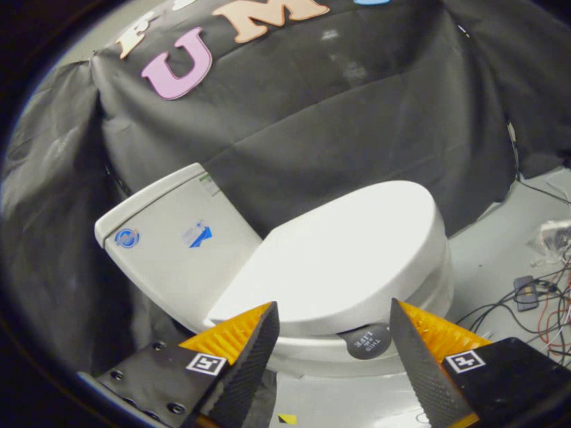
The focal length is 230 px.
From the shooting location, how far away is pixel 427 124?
618 millimetres

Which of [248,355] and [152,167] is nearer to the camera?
[248,355]

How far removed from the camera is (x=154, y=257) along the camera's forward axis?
38.6 centimetres

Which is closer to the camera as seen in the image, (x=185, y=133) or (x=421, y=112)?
(x=421, y=112)

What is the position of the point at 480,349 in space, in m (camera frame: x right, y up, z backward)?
(0.074, -0.065, -0.049)

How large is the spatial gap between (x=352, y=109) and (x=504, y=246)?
72.7 centimetres

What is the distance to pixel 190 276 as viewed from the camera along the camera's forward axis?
0.429 meters

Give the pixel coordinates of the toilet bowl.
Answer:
(333,359)

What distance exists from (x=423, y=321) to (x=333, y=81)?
2.457ft

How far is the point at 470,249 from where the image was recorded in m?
0.574

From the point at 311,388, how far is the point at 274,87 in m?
1.027

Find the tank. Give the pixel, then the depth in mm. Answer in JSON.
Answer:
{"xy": [173, 237], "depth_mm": 437}

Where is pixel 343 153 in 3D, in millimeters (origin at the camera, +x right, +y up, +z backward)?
(177, 225, -688)

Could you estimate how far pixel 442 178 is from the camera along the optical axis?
0.676m

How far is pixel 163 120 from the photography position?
689mm

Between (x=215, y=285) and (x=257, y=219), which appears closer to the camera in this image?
(x=215, y=285)

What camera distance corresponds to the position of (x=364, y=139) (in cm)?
66.4

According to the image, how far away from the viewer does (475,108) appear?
1.757ft

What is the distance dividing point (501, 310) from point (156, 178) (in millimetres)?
1192
